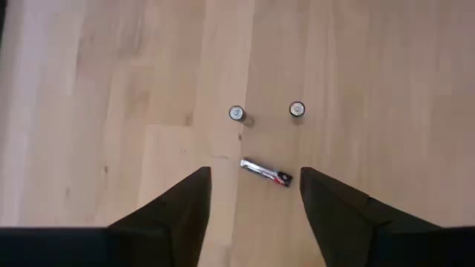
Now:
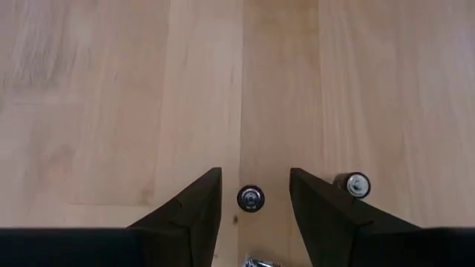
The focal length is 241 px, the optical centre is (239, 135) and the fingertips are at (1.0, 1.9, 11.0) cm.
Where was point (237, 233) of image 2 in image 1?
[240, 146]
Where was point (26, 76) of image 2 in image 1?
[124, 50]
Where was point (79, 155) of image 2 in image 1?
[152, 95]
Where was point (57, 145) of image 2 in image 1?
[140, 90]
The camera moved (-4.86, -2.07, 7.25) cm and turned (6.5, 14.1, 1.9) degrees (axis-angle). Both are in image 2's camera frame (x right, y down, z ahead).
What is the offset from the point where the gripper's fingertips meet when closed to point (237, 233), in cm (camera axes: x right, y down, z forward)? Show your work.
Same point in image 1: (240, 146)
Lens distortion: small
Without the rotation = (240, 146) rotated by (-6.5, -14.1, -1.9) degrees = (180, 176)
Disparity in x = 180 - 237 = -57 px
Pixels from centre = 180 - 239 = -59 px
Depth = (focal length × move right - pixels from centre × move ahead) / disparity = (241 × (-4.86) - (-59) × 7.25) / (-57) = (-1171.26 - (-427.75)) / (-57) = -743.51 / (-57) = 13.0 cm
Right of the camera = (x - centre x) × depth / focal length = (237 - 239) × 13.0 / 241 = -0.1 cm
Down from the camera = (y - centre y) × depth / focal length = (233 - 135) × 13.0 / 241 = 5.3 cm
Offset = (right, down, depth) - fingertips = (-0.1, 5.3, 13.0) - (1.0, 1.9, 11.0) = (-1.1, 3.4, 2.0) cm
Between the fingers? no
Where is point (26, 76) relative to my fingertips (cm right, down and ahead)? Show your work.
Same point in image 1: (124, 50)
Lens distortion: small
Without the rotation = (124, 50) rotated by (-6.5, -14.1, -1.9) degrees = (43, 74)
Disparity in x = 43 - 26 = 17 px
Pixels from centre = 43 - 239 = -196 px
Depth = (focal length × move right - pixels from centre × move ahead) / disparity = (241 × (-4.86) - (-196) × 7.25) / 17 = (-1171.26 - (-1421)) / 17 = 249.74 / 17 = 14.7 cm
Right of the camera ≈ -13.2 cm
Down from the camera ≈ -3.7 cm
Offset = (right, down, depth) - fingertips = (-13.2, -3.7, 14.7) - (1.0, 1.9, 11.0) = (-14.2, -5.6, 3.7) cm
Between the fingers? no
